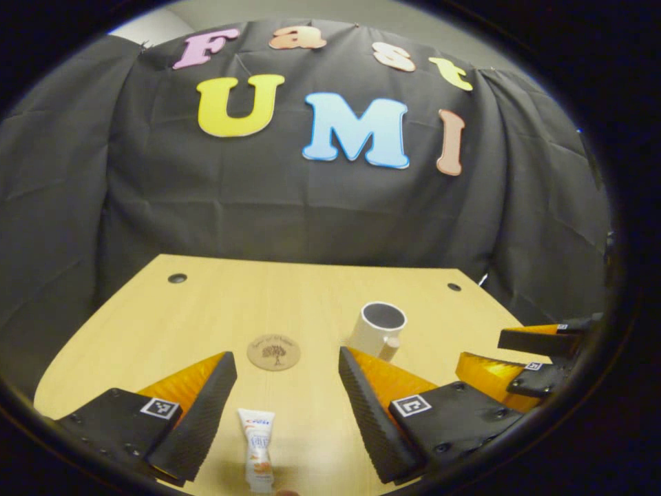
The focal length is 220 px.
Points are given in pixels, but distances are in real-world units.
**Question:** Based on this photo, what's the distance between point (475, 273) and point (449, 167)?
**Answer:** 48.4 centimetres

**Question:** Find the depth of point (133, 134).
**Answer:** 50.6 centimetres

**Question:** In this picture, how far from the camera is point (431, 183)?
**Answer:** 77.6 centimetres

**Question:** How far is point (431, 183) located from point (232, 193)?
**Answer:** 74.8 centimetres

